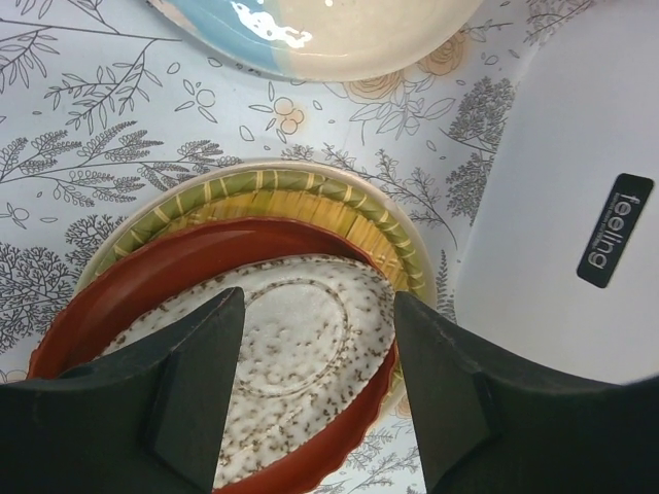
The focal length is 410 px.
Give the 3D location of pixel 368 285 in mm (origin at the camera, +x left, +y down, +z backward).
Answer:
(-23, 17, -196)

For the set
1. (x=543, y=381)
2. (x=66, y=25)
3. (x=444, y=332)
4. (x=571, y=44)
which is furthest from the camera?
(x=571, y=44)

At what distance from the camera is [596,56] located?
0.183 meters

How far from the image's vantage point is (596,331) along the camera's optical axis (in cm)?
16.1

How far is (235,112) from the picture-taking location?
19.1 cm

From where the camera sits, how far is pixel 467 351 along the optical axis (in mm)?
88

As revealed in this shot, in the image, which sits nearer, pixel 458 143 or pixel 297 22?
pixel 297 22

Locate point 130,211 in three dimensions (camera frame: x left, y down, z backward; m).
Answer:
(0.091, -0.019, -0.191)

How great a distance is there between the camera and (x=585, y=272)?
0.170 metres

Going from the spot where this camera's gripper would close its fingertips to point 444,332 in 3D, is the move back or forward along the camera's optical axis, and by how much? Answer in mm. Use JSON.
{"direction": "back", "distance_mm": 49}

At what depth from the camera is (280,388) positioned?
8.10 inches

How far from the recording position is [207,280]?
16.9cm

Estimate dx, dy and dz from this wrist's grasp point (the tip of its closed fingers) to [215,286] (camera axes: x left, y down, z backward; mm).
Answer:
(42, -3, -17)

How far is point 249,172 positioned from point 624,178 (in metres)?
0.154

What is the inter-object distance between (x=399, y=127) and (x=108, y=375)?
192mm

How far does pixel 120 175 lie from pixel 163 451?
0.477 feet

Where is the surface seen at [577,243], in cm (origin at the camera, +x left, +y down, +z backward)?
(-11.2, -0.3, -17.6)

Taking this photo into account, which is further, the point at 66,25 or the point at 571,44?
the point at 571,44

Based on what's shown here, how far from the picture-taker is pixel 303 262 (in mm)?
180

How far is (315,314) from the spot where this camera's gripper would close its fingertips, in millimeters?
49

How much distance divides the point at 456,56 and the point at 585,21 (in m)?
0.063

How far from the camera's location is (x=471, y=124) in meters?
0.234

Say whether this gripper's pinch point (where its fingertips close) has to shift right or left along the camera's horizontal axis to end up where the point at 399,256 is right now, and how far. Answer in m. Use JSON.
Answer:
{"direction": "right", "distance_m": 0.043}

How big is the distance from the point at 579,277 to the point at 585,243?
0.015 meters

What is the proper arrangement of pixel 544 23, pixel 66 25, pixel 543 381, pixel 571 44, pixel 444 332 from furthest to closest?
pixel 544 23 > pixel 571 44 > pixel 66 25 > pixel 444 332 > pixel 543 381

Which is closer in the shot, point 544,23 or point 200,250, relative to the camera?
point 200,250

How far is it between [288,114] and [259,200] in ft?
0.161
